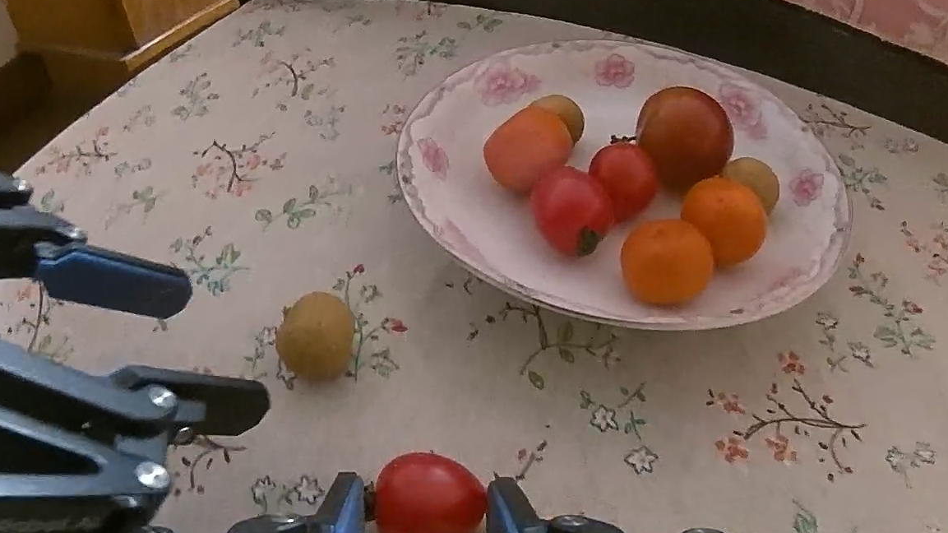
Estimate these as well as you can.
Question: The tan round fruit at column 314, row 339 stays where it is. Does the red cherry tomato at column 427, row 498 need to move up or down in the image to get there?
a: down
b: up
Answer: b: up

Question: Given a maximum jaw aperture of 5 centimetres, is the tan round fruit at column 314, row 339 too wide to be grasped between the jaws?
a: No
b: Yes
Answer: a: No

